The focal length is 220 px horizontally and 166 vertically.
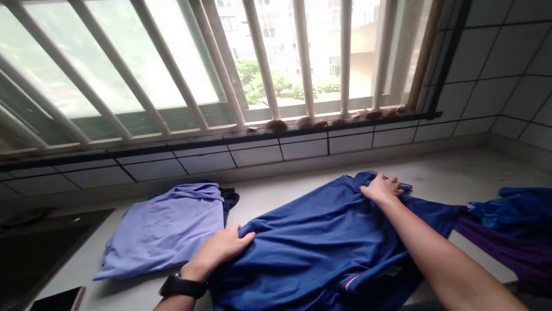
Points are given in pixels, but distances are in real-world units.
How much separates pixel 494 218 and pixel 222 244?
0.545 meters

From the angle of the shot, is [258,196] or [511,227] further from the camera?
[258,196]

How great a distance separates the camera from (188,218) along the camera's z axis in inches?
20.56

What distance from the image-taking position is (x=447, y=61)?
56.1 cm

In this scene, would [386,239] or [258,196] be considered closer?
[386,239]

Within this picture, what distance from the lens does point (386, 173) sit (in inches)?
25.34

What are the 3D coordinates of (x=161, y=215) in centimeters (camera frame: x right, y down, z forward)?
(-27.4, 19.4, 54.4)

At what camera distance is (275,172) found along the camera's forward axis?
28.50 inches

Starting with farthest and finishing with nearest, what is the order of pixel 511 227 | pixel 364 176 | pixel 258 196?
1. pixel 258 196
2. pixel 364 176
3. pixel 511 227

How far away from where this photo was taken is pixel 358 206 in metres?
0.487

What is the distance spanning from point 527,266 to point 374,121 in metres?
0.550

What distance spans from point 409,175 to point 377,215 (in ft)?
0.840

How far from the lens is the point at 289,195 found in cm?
68.8

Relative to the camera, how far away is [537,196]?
0.364 meters

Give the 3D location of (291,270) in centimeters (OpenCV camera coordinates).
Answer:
(2.5, 27.0, 34.5)

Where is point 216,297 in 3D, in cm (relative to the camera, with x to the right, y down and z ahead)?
(-10.0, 31.2, 32.8)

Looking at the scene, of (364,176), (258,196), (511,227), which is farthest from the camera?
(258,196)

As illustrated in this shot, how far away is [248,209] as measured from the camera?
26.00 inches

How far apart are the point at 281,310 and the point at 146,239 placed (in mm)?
344

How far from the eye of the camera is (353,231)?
417mm

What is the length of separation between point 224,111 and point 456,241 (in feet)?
2.218

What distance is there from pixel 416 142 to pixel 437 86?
0.229 m

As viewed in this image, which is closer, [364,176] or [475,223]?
[475,223]
